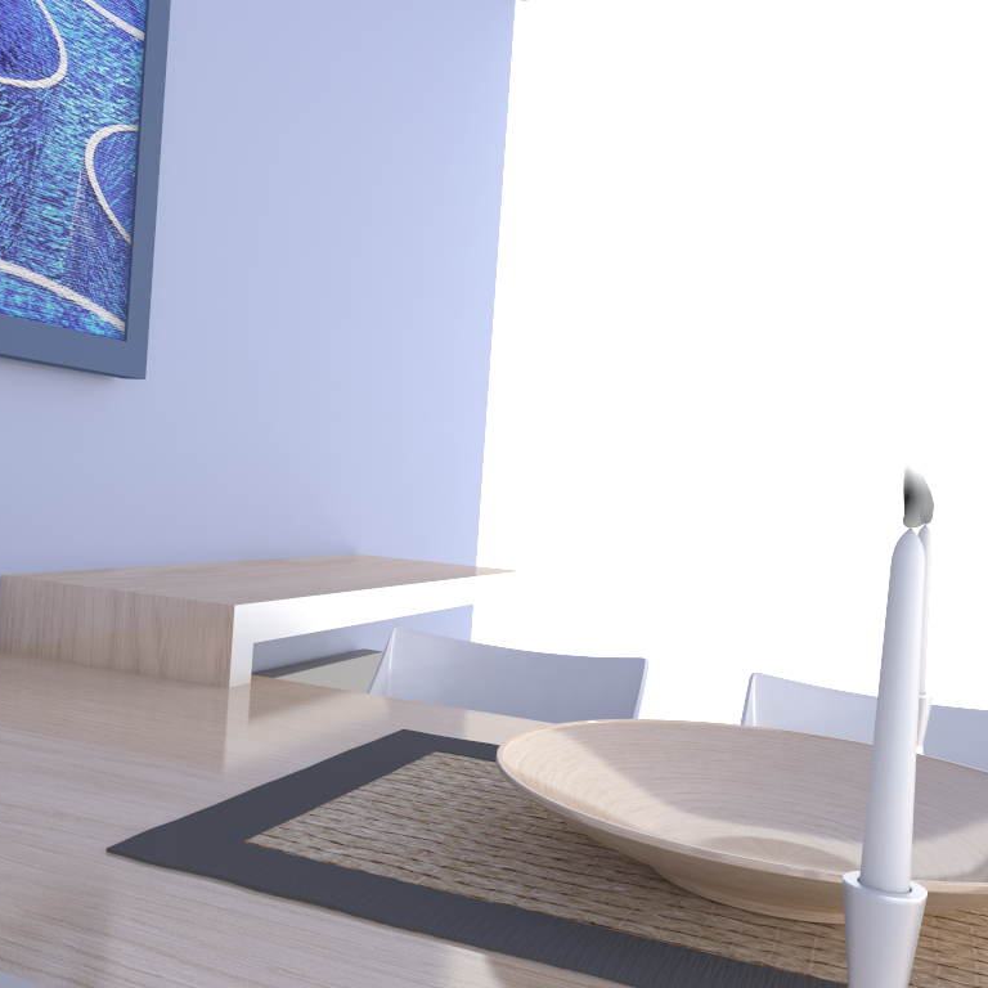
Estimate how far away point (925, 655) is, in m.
1.260
